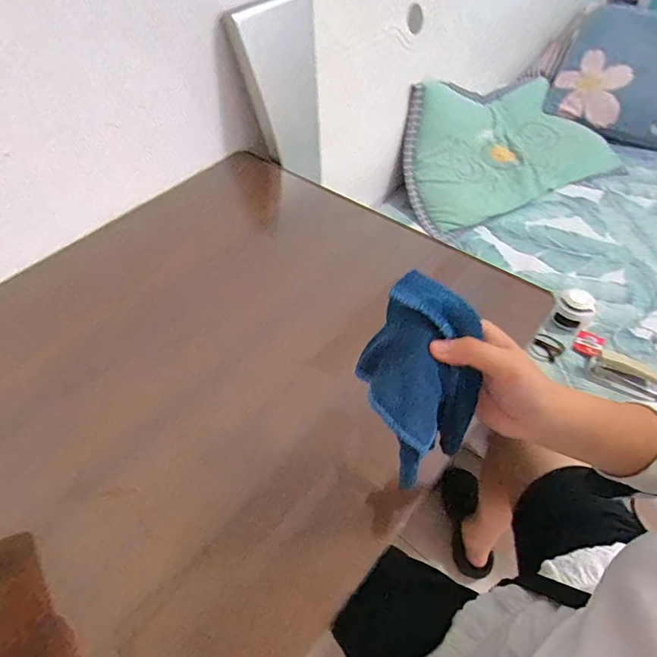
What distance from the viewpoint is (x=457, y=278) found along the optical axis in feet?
2.361

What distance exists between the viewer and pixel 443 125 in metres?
1.205

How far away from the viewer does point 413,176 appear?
1.210 meters

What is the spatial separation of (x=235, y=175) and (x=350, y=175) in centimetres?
36.2

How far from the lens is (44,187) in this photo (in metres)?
0.840

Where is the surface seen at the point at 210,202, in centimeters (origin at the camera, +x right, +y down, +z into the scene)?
(-27.3, -29.1, 98.6)

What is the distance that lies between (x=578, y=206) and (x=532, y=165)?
191 mm

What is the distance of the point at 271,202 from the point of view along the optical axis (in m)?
1.007

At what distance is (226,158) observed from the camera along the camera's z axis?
923 mm

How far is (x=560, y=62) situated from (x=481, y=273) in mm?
1121

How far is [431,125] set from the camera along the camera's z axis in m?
1.189

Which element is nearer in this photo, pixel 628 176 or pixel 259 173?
pixel 259 173

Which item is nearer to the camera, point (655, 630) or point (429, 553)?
point (655, 630)

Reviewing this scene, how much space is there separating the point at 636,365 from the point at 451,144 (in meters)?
0.775

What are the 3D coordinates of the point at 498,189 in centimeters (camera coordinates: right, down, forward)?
(50.3, -41.3, 126.2)

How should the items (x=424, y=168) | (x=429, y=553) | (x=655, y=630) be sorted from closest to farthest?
1. (x=655, y=630)
2. (x=429, y=553)
3. (x=424, y=168)

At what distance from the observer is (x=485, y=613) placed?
516mm

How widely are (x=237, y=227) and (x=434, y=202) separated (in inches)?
22.24

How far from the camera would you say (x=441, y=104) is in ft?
3.915

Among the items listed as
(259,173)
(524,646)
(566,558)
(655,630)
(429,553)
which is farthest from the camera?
(429,553)

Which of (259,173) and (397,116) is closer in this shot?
(259,173)

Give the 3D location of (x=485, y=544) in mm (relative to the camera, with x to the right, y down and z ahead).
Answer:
(344, 474, 936)

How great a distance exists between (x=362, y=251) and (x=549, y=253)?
525mm
